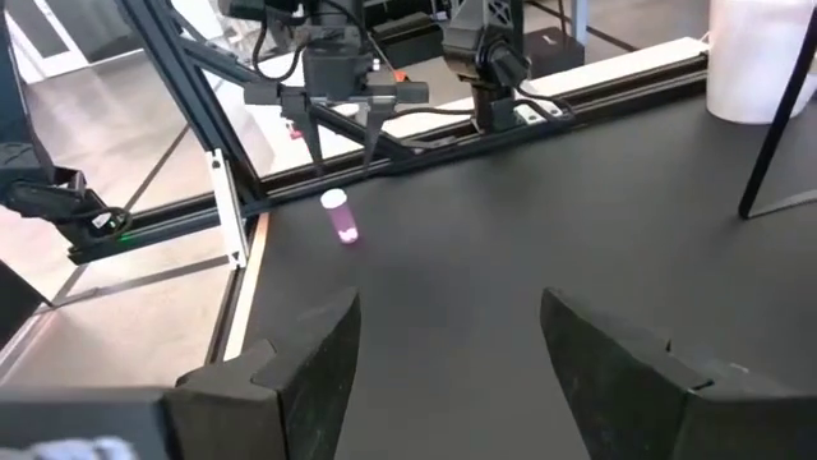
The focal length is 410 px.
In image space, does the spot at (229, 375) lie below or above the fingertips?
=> Below
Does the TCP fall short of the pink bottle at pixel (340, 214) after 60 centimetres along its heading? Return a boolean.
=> False
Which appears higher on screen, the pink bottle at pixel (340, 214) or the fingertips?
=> The pink bottle at pixel (340, 214)
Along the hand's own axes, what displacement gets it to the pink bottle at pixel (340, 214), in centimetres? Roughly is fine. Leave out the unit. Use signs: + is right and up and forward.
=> (-9, -9, 34)
